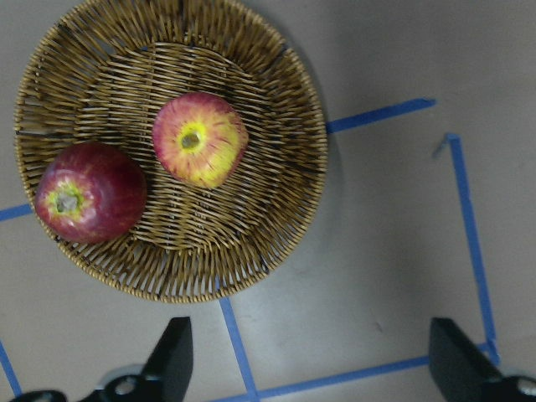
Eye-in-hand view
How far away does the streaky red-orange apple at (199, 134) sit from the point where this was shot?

Approximately 0.283 metres.

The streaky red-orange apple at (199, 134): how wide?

0.069 metres wide.

